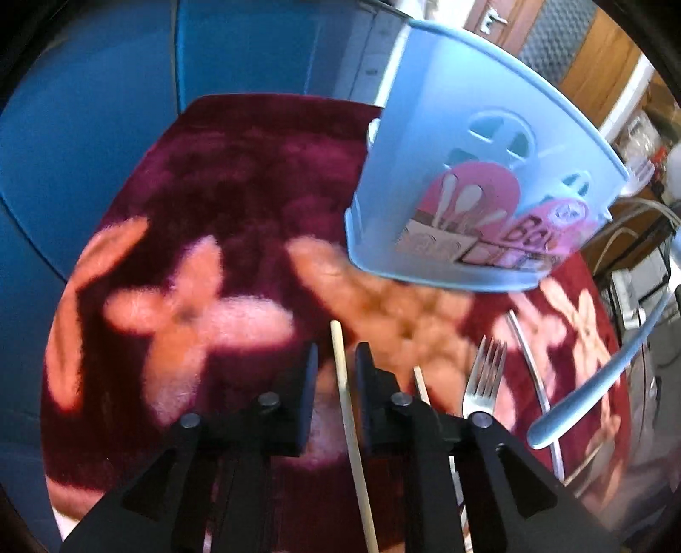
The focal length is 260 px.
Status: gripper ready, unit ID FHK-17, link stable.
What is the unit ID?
The unit ID is FHK-17.
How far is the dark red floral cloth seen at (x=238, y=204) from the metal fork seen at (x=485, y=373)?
19.5cm
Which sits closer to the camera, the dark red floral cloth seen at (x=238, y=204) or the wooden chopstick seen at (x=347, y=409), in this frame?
the wooden chopstick
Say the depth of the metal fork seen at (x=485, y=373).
13.4cm
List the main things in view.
Blue container, flowered cloth, fork, wooden sticks, black gripper
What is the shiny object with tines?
A fork
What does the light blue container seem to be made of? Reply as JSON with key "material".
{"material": "plastic"}
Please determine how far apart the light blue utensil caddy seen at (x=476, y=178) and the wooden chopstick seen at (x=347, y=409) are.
11.8cm
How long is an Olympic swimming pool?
50 metres
